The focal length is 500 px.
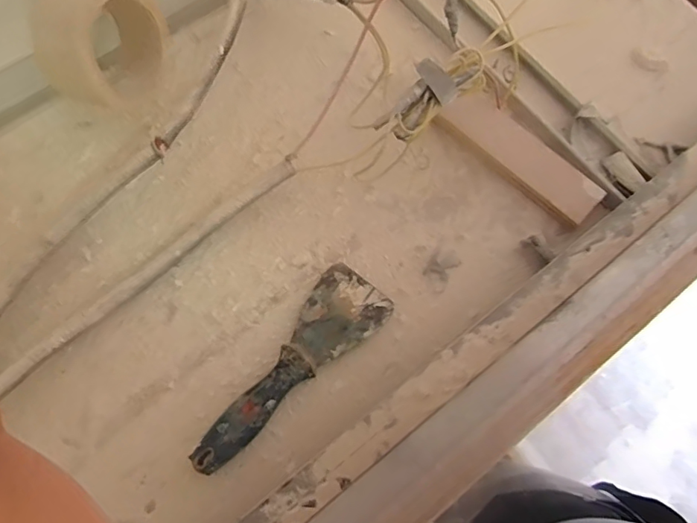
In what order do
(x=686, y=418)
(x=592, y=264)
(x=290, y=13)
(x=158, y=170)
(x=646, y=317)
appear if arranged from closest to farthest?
(x=646, y=317), (x=592, y=264), (x=158, y=170), (x=290, y=13), (x=686, y=418)

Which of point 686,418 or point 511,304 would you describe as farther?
point 686,418

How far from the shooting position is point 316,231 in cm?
48.0

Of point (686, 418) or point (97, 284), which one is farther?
point (686, 418)

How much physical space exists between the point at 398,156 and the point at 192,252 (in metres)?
0.222

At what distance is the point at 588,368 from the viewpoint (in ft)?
1.245

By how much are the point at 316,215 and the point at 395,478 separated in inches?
9.61

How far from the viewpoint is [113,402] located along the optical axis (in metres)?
0.425

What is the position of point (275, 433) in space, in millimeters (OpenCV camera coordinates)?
(-62, 144, 423)

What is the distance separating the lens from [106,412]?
1.385ft

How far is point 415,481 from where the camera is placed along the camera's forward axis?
1.176ft

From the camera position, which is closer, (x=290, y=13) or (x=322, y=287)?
(x=322, y=287)

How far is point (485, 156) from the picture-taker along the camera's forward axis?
19.51 inches

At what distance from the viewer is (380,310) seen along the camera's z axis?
44.8 centimetres

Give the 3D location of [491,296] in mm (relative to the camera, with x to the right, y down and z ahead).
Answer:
(132, 33, 463)

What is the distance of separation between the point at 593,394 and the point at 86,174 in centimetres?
249.1

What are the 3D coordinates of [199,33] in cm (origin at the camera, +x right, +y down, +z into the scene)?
(-16.3, -25.1, 55.2)

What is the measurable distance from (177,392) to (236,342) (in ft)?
0.210

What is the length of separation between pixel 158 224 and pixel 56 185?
11.3cm

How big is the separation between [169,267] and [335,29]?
0.316 metres

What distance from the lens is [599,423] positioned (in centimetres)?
240.6

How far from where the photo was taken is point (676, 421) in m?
2.203

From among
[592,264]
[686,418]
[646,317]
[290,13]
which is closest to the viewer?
[646,317]
